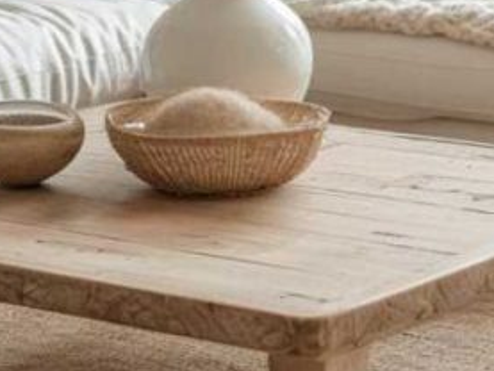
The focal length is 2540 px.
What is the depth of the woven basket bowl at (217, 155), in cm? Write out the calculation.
Opposite edges: (105, 131), (324, 137)
Actual size: about 28.7 cm
Size in the image = sqrt((324 - 105)^2 + (137 - 131)^2) = 219 px
Distance = focal length * actual size / size in the image = 2540 * 28.7 / 219 = 332.9 cm
